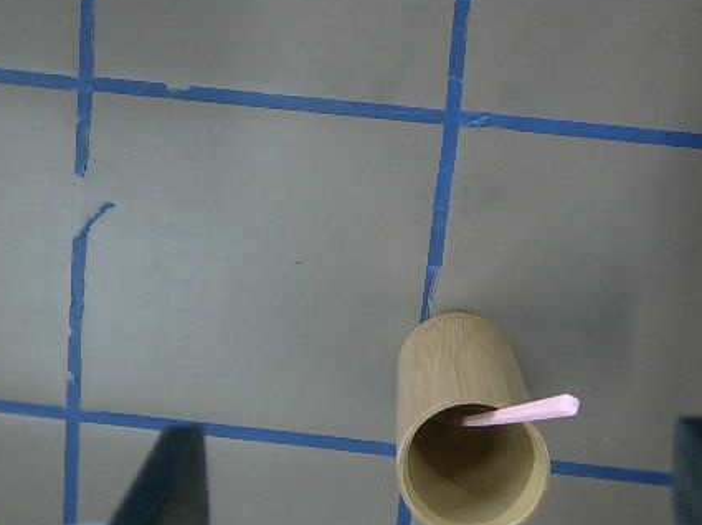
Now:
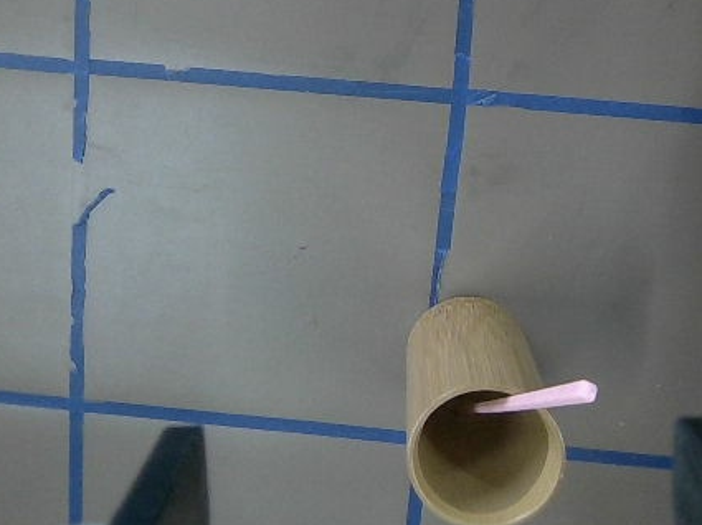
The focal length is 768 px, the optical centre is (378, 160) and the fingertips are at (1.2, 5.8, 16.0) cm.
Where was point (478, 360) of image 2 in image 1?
[467, 374]
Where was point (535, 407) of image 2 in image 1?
[521, 420]
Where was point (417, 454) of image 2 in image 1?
[406, 465]
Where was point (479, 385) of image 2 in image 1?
[468, 398]
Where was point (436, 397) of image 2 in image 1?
[426, 409]
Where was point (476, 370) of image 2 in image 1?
[465, 384]
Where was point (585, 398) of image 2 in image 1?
[569, 412]
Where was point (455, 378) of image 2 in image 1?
[444, 392]
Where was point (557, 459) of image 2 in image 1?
[542, 472]
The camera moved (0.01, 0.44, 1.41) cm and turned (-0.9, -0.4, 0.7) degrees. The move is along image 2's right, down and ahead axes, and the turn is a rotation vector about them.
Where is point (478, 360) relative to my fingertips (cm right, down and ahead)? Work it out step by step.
Match in image 1: (467, 374)
Lens distortion: small
With the camera's turn undone = (467, 374) rotated by (0.9, 0.4, -0.7) degrees = (475, 360)
Shift in x = 475 − 478 = -3 px, too small to triangulate
Depth by eye ≈ 41.2 cm
Right of the camera = (x − centre x) × depth ÷ focal length = (478 − 378) × 41.2 ÷ 768 = 5.4 cm
Down from the camera = (y − centre y) × depth ÷ focal length = (360 − 160) × 41.2 ÷ 768 = 10.7 cm
From the fingertips = (right, down, depth) − fingertips = (5.4, 10.7, 41.2) − (1.2, 5.8, 16.0) = (4.2, 4.9, 25.2) cm
Between the fingers? no
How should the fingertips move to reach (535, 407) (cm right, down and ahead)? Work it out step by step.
Match in image 1: (521, 420)
Lens distortion: small
With the camera's turn undone = (521, 420) rotated by (0.9, 0.4, -0.7) degrees = (529, 405)
Shift in x = 529 − 535 = -6 px, too small to triangulate
Depth by eye ≈ 35.4 cm
Right of the camera = (x − centre x) × depth ÷ focal length = (535 − 378) × 35.4 ÷ 768 = 7.2 cm
Down from the camera = (y − centre y) × depth ÷ focal length = (407 − 160) × 35.4 ÷ 768 = 11.4 cm
From the fingertips = (right, down, depth) − fingertips = (7.2, 11.4, 35.4) − (1.2, 5.8, 16.0) = (6.0, 5.6, 19.4) cm
Between the fingers? no
